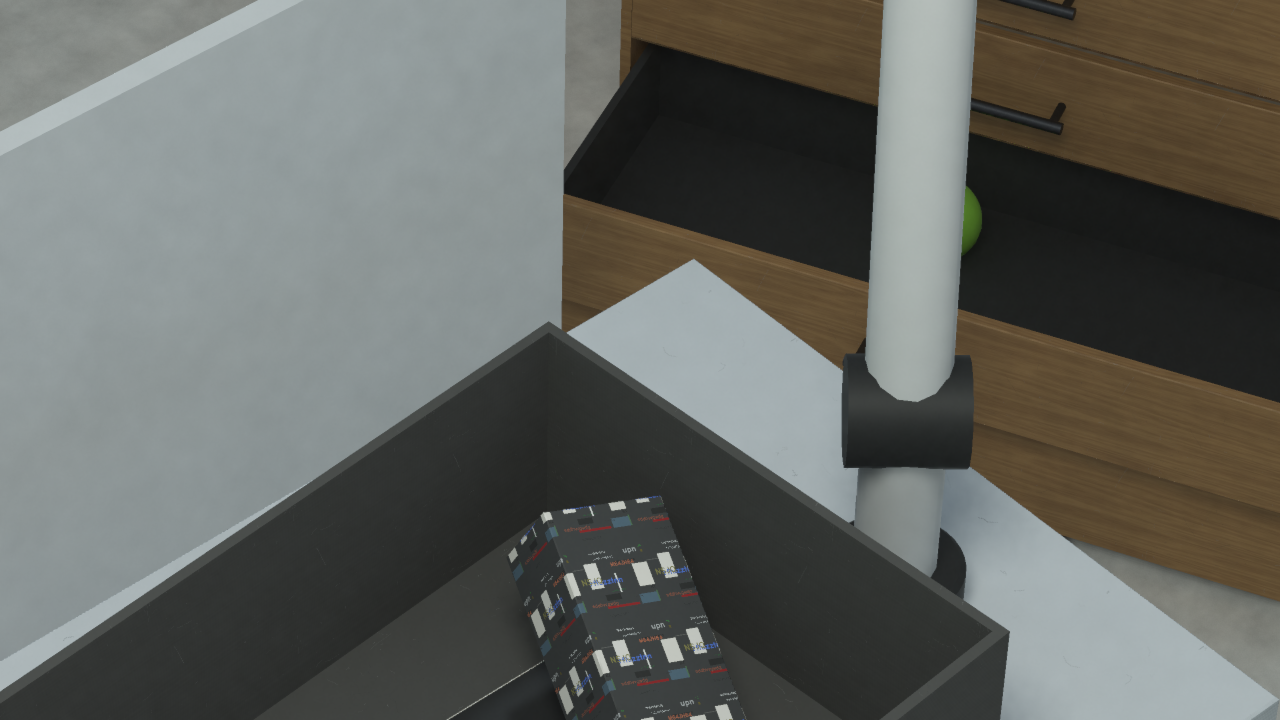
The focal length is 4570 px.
viewer distance to point [354, 564] = 2.97 m
viewer distance to point [287, 541] = 2.90 m
viewer distance to point [512, 711] = 2.97 m
